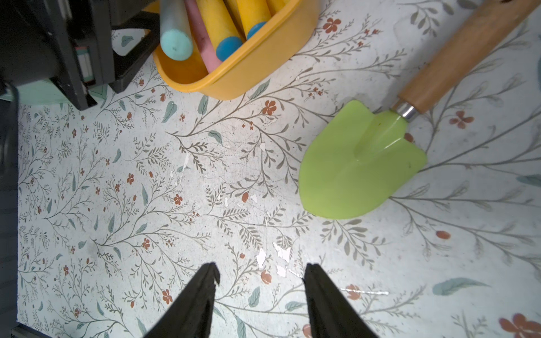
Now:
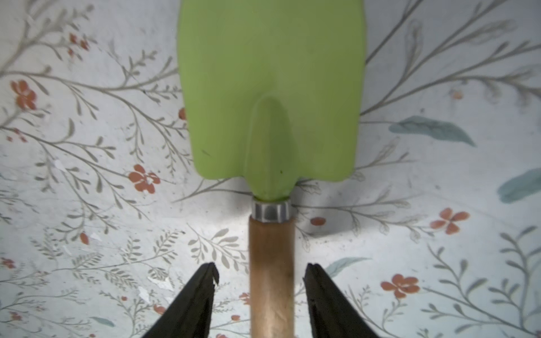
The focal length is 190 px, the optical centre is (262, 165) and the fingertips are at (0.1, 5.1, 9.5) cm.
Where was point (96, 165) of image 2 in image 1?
[286, 152]
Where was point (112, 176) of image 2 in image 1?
[292, 161]
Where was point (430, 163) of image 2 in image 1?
out of view
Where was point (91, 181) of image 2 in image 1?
[276, 160]
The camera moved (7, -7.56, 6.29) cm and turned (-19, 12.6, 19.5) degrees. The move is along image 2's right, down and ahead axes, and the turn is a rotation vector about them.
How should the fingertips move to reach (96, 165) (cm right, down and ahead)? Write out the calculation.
Same point in image 1: (286, 152)
Lens distortion: small
With the camera's turn undone = (286, 152) rotated by (19, -12.6, -19.5) degrees = (227, 85)
Disparity in x = 227 - 96 = 131 px
Pixels from centre = 227 - 262 = -35 px
Depth = (focal length * move right - pixels from centre * move ahead) / disparity = (190 * 7 - (-35) * 6.29) / 131 = (1330 - (-220.15)) / 131 = 1550.15 / 131 = 11.8 cm
Right of the camera = (x - centre x) * depth / focal length = (96 - 262) * 11.8 / 190 = -10.3 cm
Down from the camera = (y - centre y) * depth / focal length = (165 - 165) * 11.8 / 190 = 0.0 cm
From the fingertips = (right, down, depth) - fingertips = (-10.3, 0.0, 11.8) - (0.1, 5.1, 9.5) = (-10.4, -5.1, 2.3) cm
Between the fingers? no
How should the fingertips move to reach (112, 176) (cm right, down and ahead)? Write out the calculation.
Same point in image 1: (292, 161)
Lens distortion: small
With the camera's turn undone = (292, 161) rotated by (19, -12.6, -19.5) degrees = (237, 93)
Disparity in x = 237 - 112 = 125 px
Pixels from centre = 237 - 262 = -25 px
Depth = (focal length * move right - pixels from centre * move ahead) / disparity = (190 * 7 - (-25) * 6.29) / 125 = (1330 - (-157.25)) / 125 = 1487.25 / 125 = 11.9 cm
Right of the camera = (x - centre x) * depth / focal length = (112 - 262) * 11.9 / 190 = -9.4 cm
Down from the camera = (y - centre y) * depth / focal length = (176 - 165) * 11.9 / 190 = 0.7 cm
From the fingertips = (right, down, depth) - fingertips = (-9.4, 0.7, 11.9) - (0.1, 5.1, 9.5) = (-9.5, -4.4, 2.4) cm
Between the fingers? no
